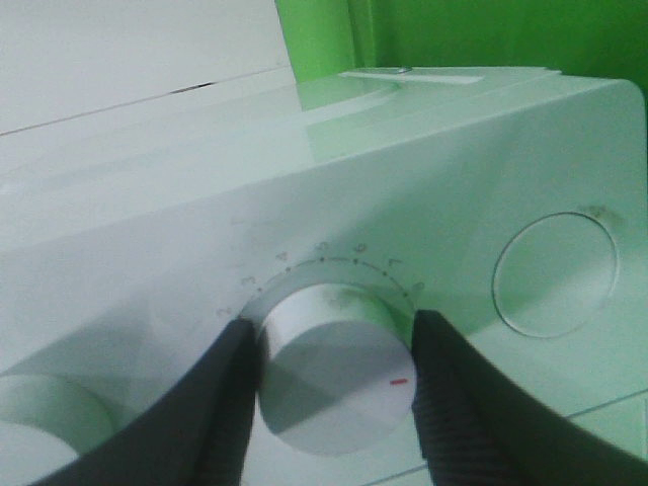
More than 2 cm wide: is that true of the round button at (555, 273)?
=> Yes.
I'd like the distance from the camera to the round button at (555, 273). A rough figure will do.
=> Maybe 13 cm.
